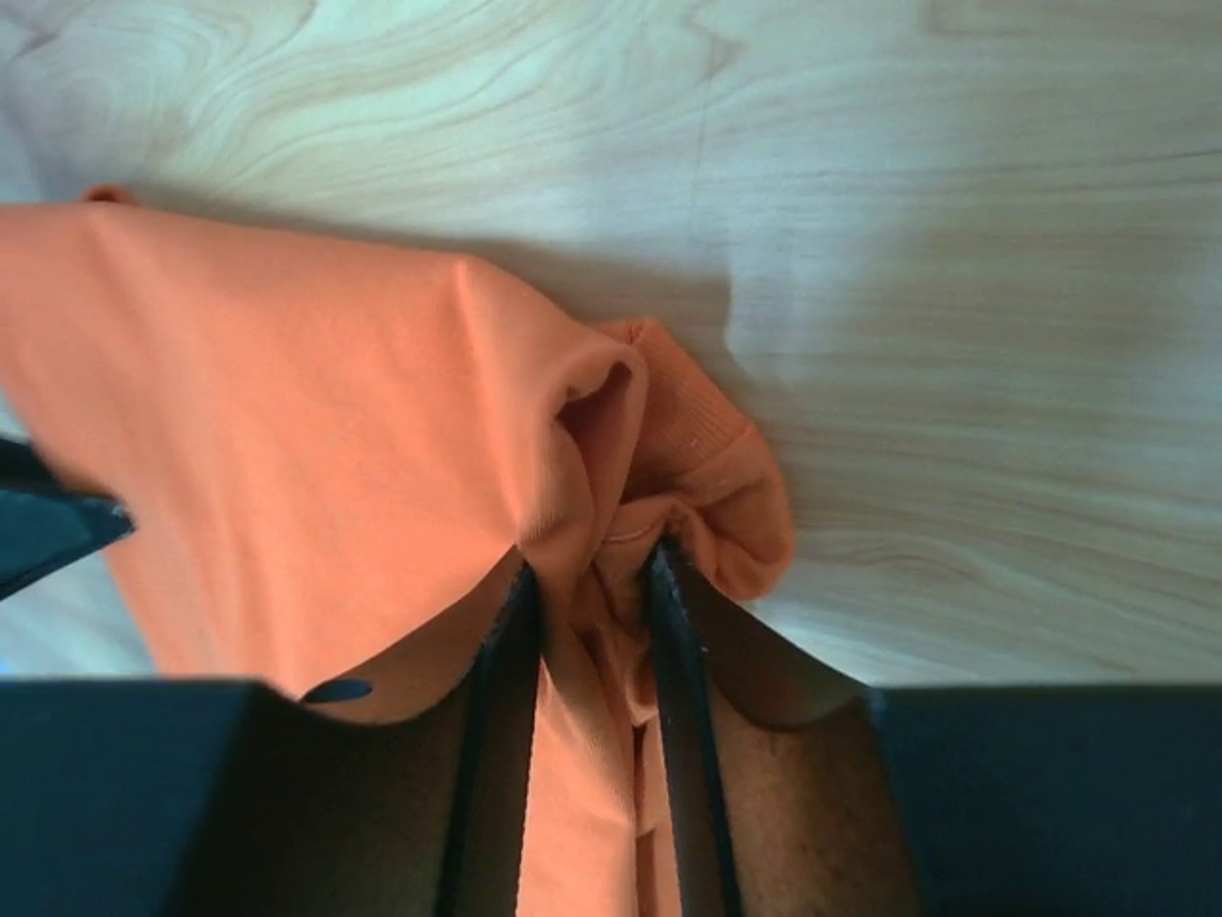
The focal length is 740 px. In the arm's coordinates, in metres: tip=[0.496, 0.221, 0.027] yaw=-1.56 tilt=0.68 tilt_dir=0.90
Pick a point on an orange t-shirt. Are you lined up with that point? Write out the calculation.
Orange t-shirt: at (325, 421)
Spot straight below the gripper: (619, 536)
Offset right in the picture ≈ -0.068 m
Offset up in the picture ≈ 0.017 m
Picture right, in the arm's axes = (cos(yaw), sin(yaw)) = (cos(-1.56), sin(-1.56)) = (0.011, -1.000)
Picture up, in the arm's axes = (-sin(yaw), cos(yaw)) = (1.000, 0.011)
Move = offset right · picture right + offset up · picture up = -0.068 · (0.011, -1.000) + 0.017 · (1.000, 0.011) = (0.016, 0.068) m
New position = tip + move = (0.496, 0.221) + (0.016, 0.068) = (0.512, 0.289) m
Length of the move = √(0.016² + 0.068²) = 0.070 m
Lined up (within 0.02 m)? 0.070 ≥ 0.02, so no
